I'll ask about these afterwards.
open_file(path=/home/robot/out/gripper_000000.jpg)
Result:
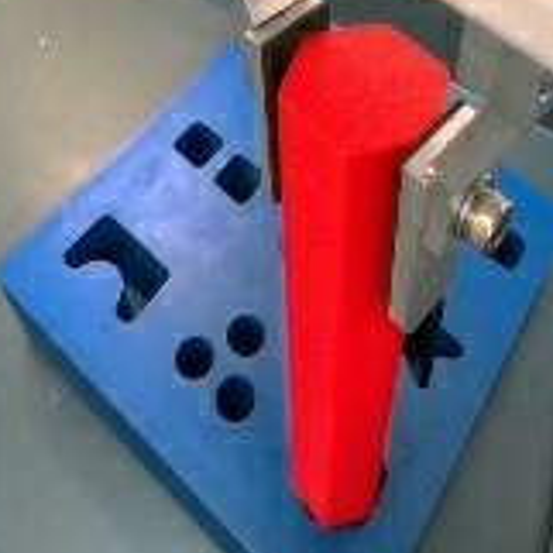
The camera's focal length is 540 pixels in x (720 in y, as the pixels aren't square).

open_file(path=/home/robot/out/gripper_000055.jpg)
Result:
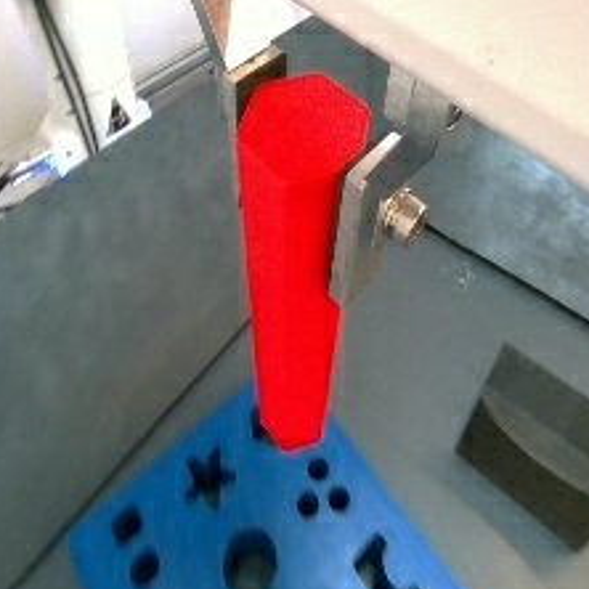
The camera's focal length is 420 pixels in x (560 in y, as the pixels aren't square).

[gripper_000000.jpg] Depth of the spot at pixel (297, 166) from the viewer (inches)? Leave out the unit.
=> 5.0
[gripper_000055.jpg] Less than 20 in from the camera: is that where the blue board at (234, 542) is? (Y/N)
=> Y.
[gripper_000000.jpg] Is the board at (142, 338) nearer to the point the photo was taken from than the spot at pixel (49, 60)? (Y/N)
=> Y.
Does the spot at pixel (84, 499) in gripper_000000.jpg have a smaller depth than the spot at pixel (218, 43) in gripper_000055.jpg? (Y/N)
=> N.
